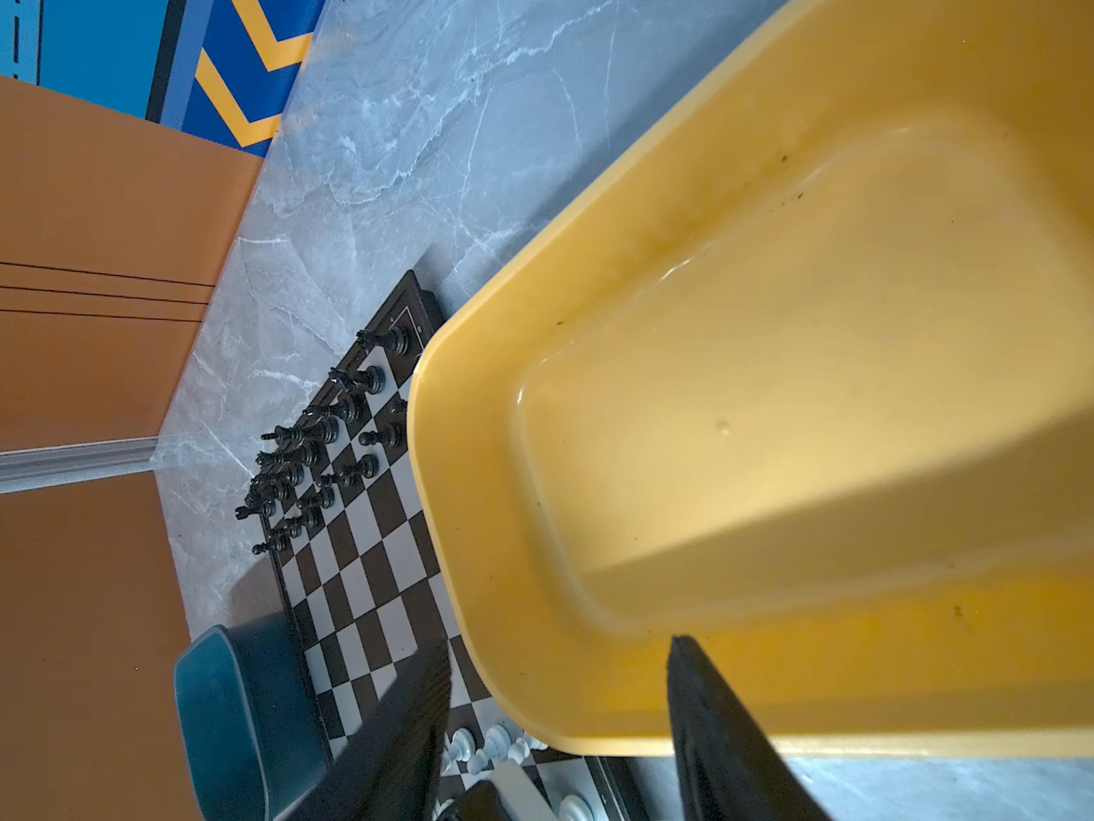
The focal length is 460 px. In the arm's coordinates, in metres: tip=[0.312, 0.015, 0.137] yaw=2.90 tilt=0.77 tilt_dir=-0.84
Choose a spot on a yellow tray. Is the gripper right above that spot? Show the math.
Yellow tray: pixel (457, 498)
Where the gripper would land: (734, 513)
Error right in the picture: about -0.117 m
Error up in the picture: about -0.003 m
Picture right, in the arm's axes = (cos(yaw), sin(yaw)) = (cos(2.90), sin(2.90)) = (-0.971, 0.239)
Picture up, in the arm's axes = (-sin(yaw), cos(yaw)) = (-0.239, -0.971)
Move = error right * picture right + error up * picture up = -0.117 * (-0.971, 0.239) + (-0.003) * (-0.239, -0.971) = (0.114, -0.025) m
Target = tip + move = (0.312, 0.015) + (0.114, -0.025) = (0.426, -0.010) m
Distance to move = sqrt(0.114^2 + (-0.025)^2) = 0.117 m
Lined up (within 0.02 m)? 0.117 >= 0.02, so no
